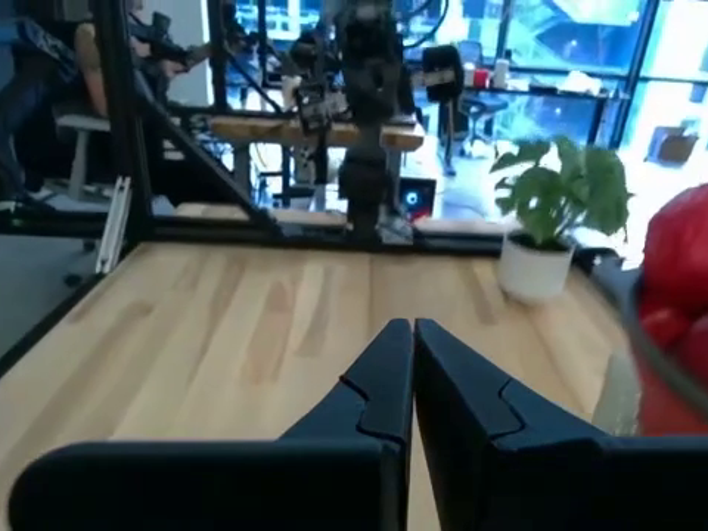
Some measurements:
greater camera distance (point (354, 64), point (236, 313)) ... point (236, 313)
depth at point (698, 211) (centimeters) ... 23
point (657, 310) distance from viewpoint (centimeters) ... 24
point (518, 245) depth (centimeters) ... 68
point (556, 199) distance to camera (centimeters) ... 55
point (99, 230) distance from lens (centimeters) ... 81
